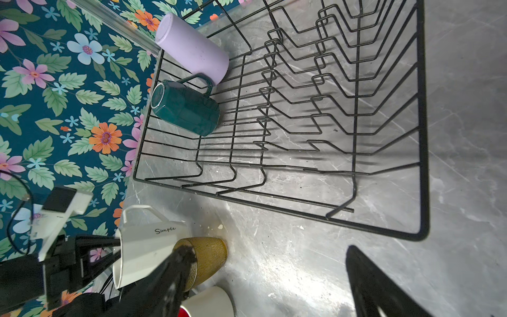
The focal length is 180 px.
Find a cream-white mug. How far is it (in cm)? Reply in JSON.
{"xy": [148, 241], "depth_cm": 29.9}
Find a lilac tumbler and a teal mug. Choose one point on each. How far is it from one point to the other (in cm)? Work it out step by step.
Lilac tumbler: pixel (199, 55), depth ≈ 35.7 cm
Teal mug: pixel (183, 107), depth ≈ 32.9 cm
Offset in the image plane ≈ 10.6 cm
Depth offset = 35.7 - 32.9 = 2.8 cm
Distance = sqrt(offset in the image plane^2 + depth offset^2) = sqrt(10.6^2 + 2.8^2) = 11.0 cm
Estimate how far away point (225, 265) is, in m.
0.341
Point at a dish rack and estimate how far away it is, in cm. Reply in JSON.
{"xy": [315, 148], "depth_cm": 28.8}
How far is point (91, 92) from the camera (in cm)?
60.5
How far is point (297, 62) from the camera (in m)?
0.339
